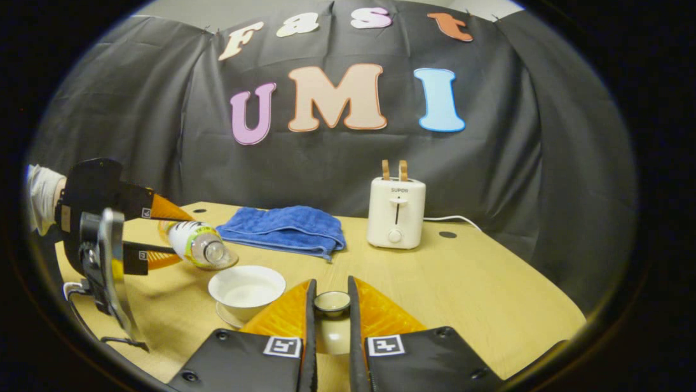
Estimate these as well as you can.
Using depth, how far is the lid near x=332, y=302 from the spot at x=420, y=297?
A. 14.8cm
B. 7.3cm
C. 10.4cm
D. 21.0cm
D
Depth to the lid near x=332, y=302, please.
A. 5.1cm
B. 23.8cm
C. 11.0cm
C
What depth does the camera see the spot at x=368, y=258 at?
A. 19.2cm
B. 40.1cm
B
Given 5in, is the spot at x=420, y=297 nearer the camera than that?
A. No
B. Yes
A
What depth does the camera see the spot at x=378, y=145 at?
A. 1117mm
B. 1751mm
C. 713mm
C
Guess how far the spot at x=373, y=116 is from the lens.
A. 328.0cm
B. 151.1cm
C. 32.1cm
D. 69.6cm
D
